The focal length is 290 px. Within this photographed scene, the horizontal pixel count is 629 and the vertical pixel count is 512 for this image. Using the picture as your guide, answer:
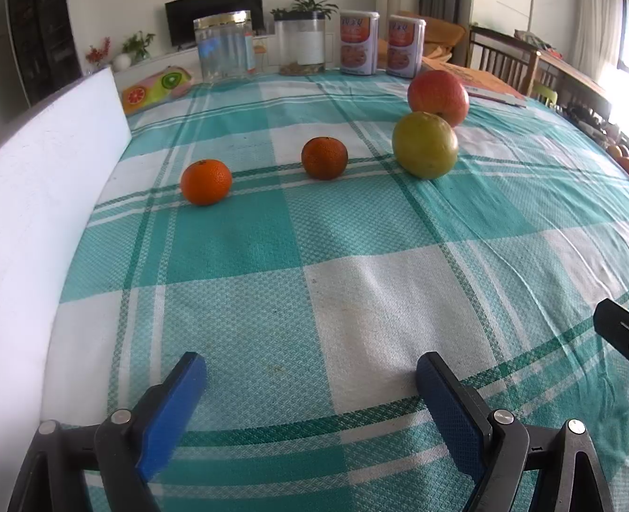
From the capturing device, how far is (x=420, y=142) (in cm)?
17.3

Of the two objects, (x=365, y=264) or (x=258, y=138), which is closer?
(x=365, y=264)

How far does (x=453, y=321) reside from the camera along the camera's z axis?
0.402 feet

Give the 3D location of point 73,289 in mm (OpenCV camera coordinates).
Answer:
(-150, 18, 134)

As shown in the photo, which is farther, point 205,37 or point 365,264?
point 205,37

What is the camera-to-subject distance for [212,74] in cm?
37.9

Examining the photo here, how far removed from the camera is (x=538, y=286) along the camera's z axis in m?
0.136

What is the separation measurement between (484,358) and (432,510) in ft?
0.228

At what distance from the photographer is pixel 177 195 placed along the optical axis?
0.626 feet

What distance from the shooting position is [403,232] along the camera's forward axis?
163 millimetres

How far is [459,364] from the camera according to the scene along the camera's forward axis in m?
0.109

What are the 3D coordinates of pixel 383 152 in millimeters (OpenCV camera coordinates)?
(56, -85, 224)

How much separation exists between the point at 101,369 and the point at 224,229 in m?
0.104

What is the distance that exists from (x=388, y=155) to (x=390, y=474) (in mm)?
212

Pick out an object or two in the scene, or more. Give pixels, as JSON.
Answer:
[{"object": "bench", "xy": [505, 53]}]

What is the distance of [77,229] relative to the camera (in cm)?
16.1

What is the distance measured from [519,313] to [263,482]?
0.473 ft

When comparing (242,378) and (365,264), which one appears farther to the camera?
(365,264)
